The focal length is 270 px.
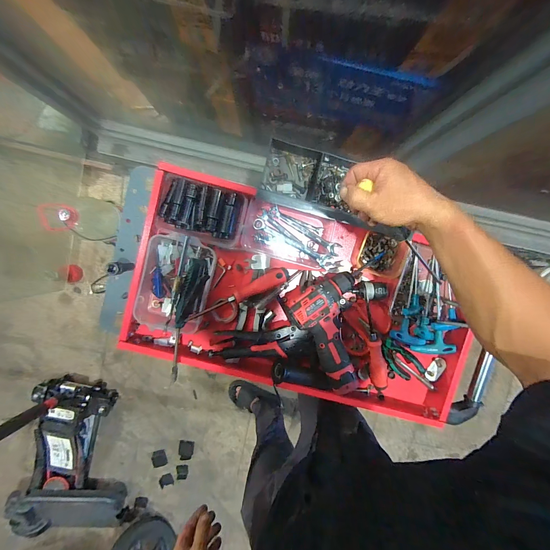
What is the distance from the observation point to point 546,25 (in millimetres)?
323

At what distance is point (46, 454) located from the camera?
1.086m

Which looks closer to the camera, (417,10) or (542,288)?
(542,288)

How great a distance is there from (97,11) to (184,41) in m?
0.137

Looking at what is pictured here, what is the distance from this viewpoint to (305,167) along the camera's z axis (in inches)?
21.14

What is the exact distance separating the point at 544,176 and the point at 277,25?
53.50 inches

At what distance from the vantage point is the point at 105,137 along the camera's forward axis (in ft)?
3.243

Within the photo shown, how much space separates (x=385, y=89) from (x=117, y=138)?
930 mm

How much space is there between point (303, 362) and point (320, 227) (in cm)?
28.0

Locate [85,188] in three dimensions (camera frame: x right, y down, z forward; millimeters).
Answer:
(-821, -374, 1163)

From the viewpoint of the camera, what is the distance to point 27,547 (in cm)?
121.1

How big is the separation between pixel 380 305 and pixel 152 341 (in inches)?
18.97

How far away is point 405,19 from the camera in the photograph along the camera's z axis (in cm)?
39.1

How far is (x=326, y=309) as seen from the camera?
0.500 meters

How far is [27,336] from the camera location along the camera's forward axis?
1.211 metres

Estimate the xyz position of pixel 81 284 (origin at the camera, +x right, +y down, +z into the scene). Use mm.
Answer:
(-843, 43, 1167)

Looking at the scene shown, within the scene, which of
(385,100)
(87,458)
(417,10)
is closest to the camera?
(417,10)

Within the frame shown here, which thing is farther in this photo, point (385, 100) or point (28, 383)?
point (28, 383)

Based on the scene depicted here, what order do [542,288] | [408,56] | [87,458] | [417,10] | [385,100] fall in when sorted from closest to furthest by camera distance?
1. [542,288]
2. [417,10]
3. [408,56]
4. [385,100]
5. [87,458]

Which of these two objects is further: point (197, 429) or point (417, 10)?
point (197, 429)

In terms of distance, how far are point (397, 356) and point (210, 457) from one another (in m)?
1.085

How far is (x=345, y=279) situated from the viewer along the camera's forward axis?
51.0 centimetres

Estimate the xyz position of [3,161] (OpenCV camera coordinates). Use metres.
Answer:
(-1.208, -0.504, 1.193)
